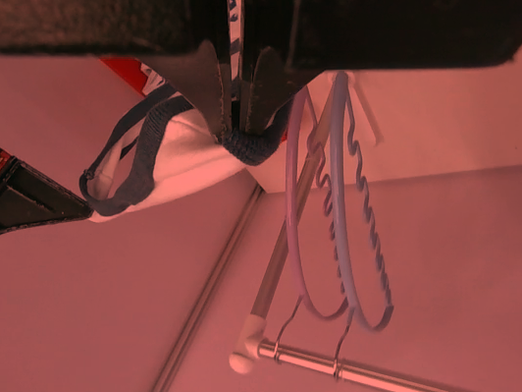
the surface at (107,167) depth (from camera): 11.2 in
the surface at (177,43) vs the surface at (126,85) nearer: The surface at (177,43)
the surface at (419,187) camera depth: 35.5 in
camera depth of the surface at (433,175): 35.3 in
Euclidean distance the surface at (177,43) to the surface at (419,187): 37.2 in
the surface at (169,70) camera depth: 3.0 in
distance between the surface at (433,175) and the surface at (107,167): 31.4 in
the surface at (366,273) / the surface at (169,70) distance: 32.0 in
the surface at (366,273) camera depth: 32.7 in
